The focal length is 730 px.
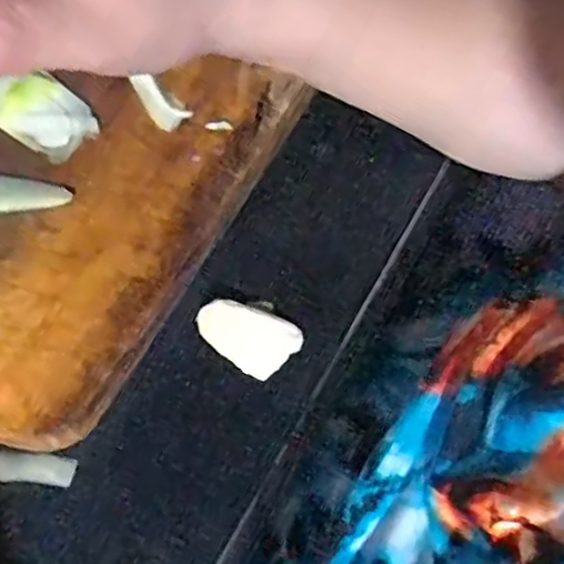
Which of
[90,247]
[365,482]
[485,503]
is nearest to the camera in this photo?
[485,503]

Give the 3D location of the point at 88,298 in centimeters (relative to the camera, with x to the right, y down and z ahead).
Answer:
(-7.8, 0.7, 29.0)

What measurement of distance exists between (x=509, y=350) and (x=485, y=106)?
0.104 m

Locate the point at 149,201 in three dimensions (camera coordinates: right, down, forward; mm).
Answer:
(-56, -34, 307)

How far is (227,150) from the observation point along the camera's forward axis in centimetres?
32.0

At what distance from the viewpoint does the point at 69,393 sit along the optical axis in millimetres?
274

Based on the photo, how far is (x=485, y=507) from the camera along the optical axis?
236 mm

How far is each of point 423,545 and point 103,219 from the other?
0.179 meters

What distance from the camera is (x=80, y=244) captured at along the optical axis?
0.298m

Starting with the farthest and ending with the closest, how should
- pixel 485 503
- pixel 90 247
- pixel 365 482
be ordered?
pixel 90 247, pixel 365 482, pixel 485 503

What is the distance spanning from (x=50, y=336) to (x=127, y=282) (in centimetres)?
3.7

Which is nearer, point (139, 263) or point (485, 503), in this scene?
point (485, 503)

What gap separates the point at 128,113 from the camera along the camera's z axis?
0.323 meters

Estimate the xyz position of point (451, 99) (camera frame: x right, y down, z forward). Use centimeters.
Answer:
(6.9, -7.4, 30.7)

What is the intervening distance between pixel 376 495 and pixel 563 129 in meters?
0.173

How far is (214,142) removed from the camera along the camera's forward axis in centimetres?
32.1

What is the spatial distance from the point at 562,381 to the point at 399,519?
7.5 cm

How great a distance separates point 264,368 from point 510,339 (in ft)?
0.324

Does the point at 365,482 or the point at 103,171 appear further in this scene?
the point at 103,171

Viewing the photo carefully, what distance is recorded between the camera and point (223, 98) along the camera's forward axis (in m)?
0.328

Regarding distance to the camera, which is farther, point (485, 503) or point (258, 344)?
point (258, 344)

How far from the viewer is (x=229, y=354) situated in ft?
1.006

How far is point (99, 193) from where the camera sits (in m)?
0.307
